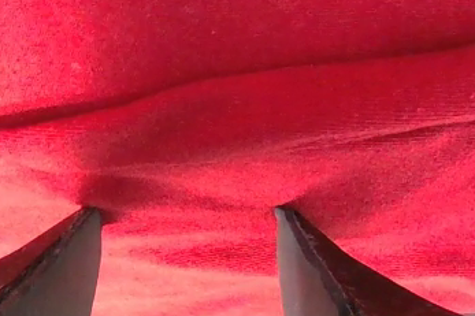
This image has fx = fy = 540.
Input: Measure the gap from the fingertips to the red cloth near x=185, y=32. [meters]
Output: Distance is 0.067 meters.
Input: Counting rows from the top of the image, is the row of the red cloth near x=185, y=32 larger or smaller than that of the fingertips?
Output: The row number is smaller for the red cloth near x=185, y=32.
